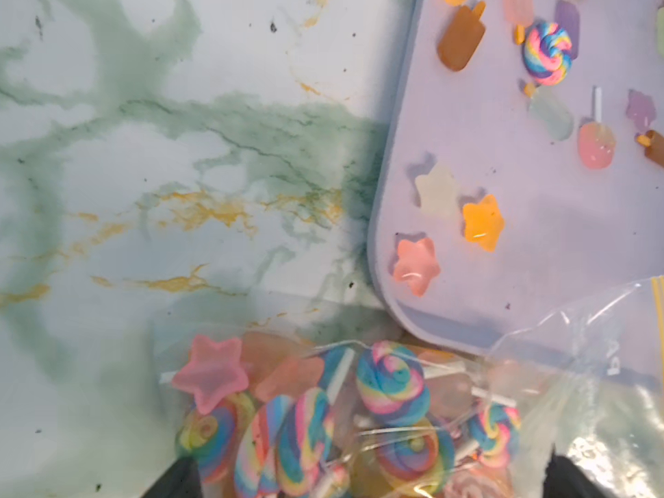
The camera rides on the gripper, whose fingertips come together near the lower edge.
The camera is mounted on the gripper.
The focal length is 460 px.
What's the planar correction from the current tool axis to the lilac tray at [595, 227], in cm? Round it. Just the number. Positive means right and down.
[12, 2]

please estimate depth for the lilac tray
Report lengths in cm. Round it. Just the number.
24

